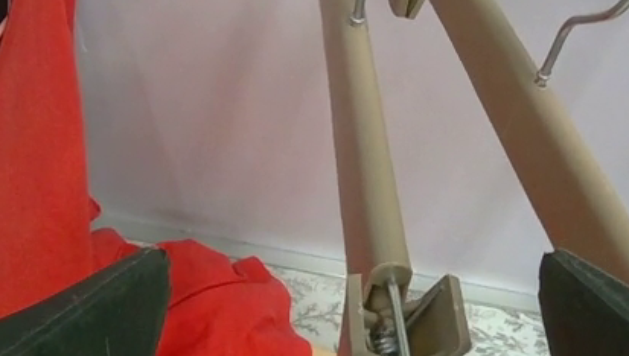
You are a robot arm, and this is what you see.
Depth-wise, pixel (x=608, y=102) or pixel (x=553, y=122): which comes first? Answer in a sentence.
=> Pixel (x=553, y=122) is closest.
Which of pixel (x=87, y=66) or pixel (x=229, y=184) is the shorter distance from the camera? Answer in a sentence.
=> Pixel (x=87, y=66) is in front.
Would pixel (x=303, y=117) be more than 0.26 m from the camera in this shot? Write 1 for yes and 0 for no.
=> 1
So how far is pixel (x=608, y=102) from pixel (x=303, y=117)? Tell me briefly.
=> Approximately 0.266 m.
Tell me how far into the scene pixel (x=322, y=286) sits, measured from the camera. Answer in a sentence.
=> It's about 0.729 m away.
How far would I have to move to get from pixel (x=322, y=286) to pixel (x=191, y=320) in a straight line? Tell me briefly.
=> About 0.175 m, straight-line.
